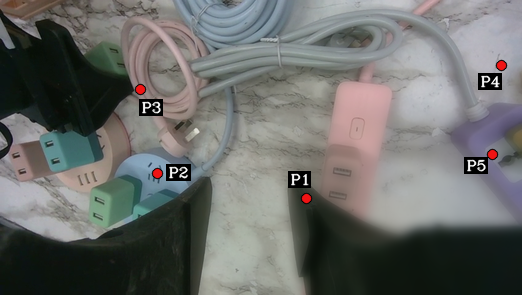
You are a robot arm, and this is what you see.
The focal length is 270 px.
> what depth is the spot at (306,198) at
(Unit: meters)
0.107 m.
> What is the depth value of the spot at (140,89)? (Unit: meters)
0.286 m.
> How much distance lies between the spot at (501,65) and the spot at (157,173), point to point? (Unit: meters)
0.327 m.
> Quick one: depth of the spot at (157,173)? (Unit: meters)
0.289 m.
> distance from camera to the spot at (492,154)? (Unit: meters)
0.198 m.
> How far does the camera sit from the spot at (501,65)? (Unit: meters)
0.211 m.
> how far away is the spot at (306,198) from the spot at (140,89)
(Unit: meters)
0.248 m.
